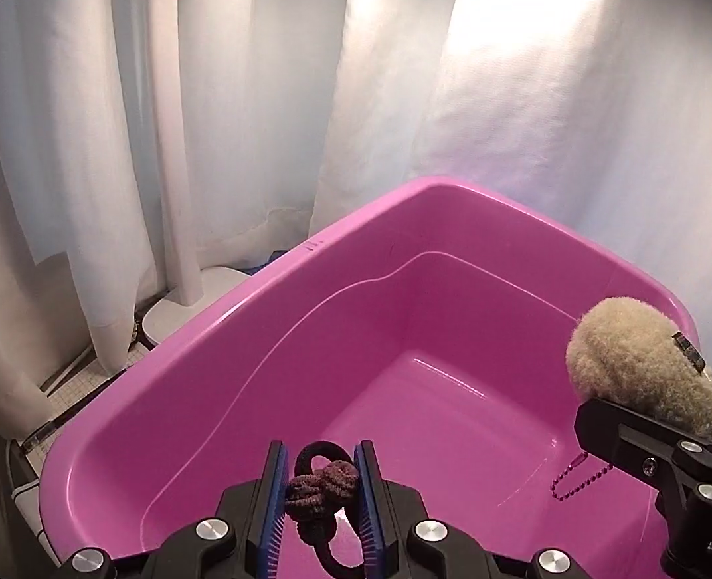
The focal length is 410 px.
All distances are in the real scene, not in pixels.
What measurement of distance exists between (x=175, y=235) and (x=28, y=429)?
9.40 inches

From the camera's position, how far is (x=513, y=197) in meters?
0.315

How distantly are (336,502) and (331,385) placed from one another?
0.206 m

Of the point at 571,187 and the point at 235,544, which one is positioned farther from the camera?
the point at 571,187

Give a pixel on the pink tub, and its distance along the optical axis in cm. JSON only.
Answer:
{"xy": [188, 384], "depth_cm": 16.5}

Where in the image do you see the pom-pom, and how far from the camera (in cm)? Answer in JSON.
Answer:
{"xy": [640, 364], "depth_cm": 10.1}

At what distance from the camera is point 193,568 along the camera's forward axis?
0.056 metres

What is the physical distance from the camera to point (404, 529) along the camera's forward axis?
7.4 cm

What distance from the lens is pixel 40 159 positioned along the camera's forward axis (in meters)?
0.219

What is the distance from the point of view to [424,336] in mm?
398

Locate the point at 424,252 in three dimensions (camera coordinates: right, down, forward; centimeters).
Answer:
(5.9, -3.3, 34.9)

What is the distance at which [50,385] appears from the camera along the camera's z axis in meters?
0.329

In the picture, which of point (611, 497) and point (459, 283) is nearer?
point (611, 497)

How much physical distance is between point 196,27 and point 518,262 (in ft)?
1.067

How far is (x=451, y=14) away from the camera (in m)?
0.277

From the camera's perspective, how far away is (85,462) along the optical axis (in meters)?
0.115

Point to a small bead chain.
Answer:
(577, 477)

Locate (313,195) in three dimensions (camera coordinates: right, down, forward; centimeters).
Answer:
(-5.2, -11.8, 49.8)

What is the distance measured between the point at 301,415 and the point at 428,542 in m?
0.220

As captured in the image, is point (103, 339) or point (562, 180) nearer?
point (562, 180)
